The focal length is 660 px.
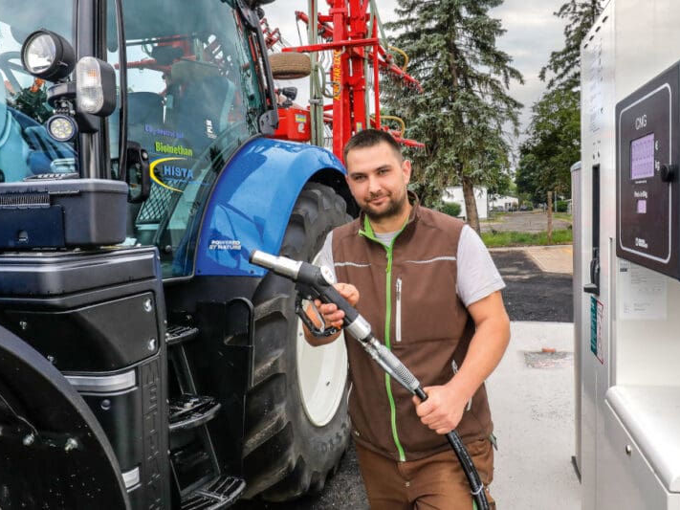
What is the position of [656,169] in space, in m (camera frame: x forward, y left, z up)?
(1.72, -0.81, 0.22)

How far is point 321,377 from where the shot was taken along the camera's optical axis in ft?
12.0

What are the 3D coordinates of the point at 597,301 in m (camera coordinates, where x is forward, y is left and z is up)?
(2.49, -0.96, -0.17)

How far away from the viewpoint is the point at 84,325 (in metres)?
1.73

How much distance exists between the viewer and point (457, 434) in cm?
203

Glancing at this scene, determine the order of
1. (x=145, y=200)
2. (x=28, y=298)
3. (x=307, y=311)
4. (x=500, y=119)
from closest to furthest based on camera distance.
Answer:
(x=28, y=298) → (x=307, y=311) → (x=145, y=200) → (x=500, y=119)

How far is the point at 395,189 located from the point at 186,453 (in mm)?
1334

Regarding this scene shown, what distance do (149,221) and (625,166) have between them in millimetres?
1753

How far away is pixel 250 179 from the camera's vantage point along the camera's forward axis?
2.99 m

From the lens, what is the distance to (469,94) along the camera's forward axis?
21.5m

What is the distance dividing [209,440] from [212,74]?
5.27 feet

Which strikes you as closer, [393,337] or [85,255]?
[85,255]

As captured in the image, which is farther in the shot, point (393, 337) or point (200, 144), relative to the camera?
point (200, 144)

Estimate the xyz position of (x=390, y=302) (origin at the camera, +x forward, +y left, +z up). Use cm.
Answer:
(216, -16, -16)

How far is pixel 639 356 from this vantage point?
82.6 inches

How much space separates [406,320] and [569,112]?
1661cm

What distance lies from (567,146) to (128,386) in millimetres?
16847

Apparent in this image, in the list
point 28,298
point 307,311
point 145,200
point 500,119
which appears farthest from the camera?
point 500,119

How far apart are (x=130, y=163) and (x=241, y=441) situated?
1.18 m

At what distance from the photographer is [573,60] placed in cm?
2316

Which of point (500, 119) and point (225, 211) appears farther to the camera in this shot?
point (500, 119)

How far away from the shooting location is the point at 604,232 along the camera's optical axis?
237 centimetres

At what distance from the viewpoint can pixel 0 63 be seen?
2180 mm
